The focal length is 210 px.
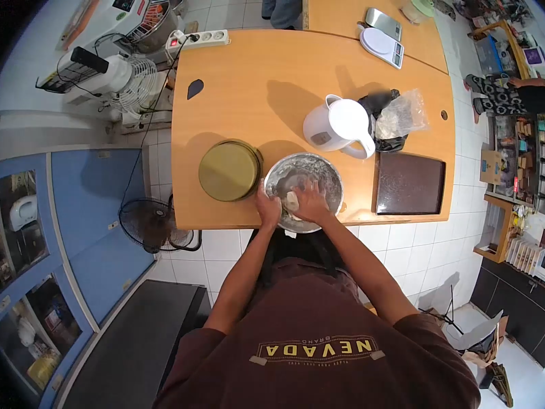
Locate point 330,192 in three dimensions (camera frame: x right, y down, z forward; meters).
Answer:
(0.184, -0.040, 0.650)

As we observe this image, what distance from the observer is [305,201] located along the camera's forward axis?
0.589m

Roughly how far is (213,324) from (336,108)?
534 millimetres

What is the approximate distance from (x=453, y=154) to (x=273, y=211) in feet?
2.809

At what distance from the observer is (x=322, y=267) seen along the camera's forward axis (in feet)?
1.592

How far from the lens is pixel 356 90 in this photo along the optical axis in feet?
2.057

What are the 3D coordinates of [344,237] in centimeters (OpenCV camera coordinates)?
(17.4, 7.8, 48.2)

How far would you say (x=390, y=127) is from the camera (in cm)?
58.3

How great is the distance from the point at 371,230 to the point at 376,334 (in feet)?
4.557

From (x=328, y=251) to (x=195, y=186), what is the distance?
47.1cm

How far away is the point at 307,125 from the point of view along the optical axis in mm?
620

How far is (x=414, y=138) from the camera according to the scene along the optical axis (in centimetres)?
67.4

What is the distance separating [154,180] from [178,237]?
506mm

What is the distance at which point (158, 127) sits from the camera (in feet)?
4.134

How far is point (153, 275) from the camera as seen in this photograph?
1.288 m

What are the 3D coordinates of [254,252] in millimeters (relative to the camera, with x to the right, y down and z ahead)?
(-43, 115, 492)

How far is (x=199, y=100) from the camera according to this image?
2.012 ft

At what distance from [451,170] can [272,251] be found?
870 millimetres
